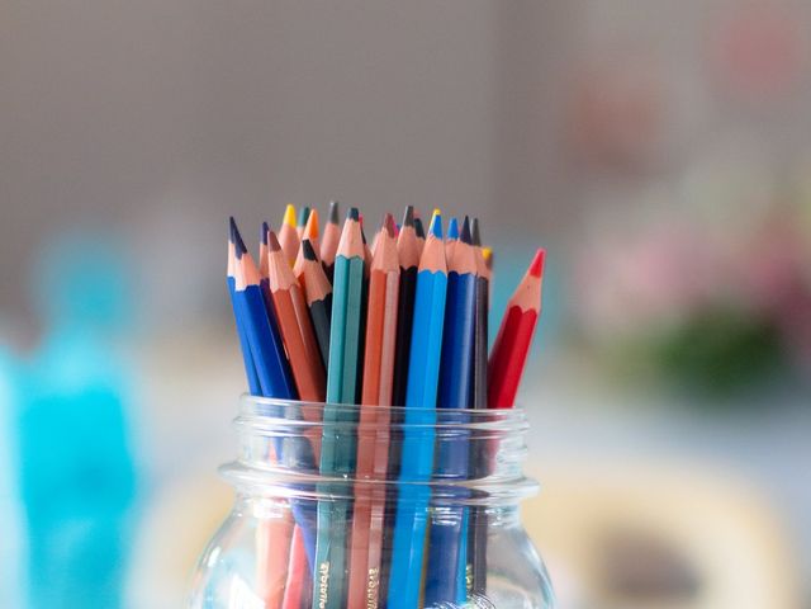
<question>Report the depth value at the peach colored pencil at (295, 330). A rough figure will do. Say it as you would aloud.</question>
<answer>Three hundred fifty-nine millimetres.</answer>
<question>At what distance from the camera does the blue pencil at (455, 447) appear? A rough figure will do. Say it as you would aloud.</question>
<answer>Three hundred fifty-eight millimetres.</answer>
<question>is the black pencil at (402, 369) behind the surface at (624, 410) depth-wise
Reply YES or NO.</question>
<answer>NO.</answer>
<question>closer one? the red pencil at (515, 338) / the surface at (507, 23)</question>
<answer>The red pencil at (515, 338).</answer>
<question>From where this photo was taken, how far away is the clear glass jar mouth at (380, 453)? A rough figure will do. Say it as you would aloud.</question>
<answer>Three hundred fifty-six millimetres.</answer>
